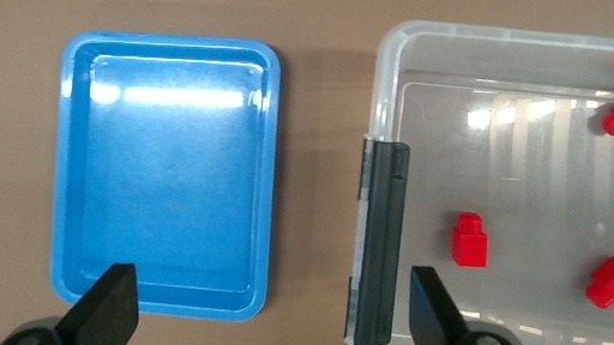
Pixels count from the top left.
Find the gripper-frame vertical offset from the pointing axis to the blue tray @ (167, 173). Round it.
Down by 4 centimeters.

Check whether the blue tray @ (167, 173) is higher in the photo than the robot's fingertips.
Yes.

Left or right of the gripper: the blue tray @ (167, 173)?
Left.

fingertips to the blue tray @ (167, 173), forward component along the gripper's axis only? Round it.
41 centimeters.

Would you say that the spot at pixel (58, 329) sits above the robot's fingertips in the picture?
No.

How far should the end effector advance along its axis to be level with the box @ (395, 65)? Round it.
23 centimeters.

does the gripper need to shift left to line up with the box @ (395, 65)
No.

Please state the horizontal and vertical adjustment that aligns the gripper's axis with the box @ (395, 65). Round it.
Right by 9 centimeters, up by 9 centimeters.

